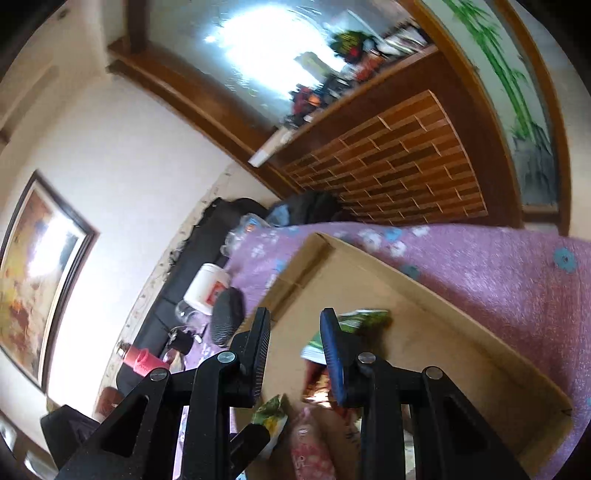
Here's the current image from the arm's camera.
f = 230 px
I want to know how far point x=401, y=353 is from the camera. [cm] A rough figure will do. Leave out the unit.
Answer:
15
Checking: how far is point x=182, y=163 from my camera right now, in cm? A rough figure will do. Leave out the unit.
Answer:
158
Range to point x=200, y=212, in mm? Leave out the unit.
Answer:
1662
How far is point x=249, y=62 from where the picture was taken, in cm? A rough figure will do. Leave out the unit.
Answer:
87
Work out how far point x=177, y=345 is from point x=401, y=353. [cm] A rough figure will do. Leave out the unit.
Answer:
57
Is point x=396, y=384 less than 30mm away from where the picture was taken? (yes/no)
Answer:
No
